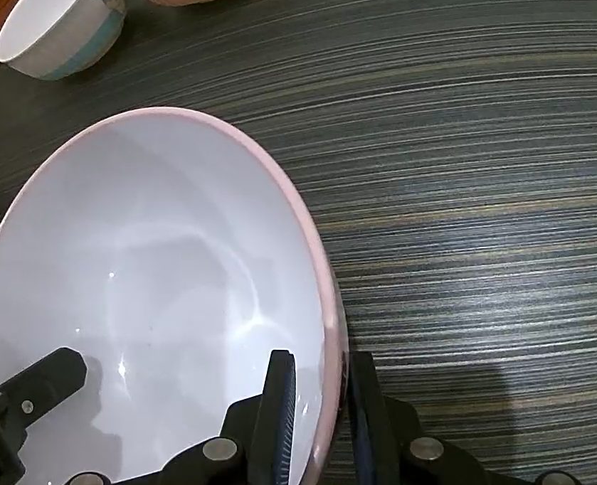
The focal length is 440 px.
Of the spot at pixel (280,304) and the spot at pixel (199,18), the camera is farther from the spot at pixel (199,18).
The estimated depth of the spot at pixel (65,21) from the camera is 8.7 inches.
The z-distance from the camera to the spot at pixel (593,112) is 6.1 inches.
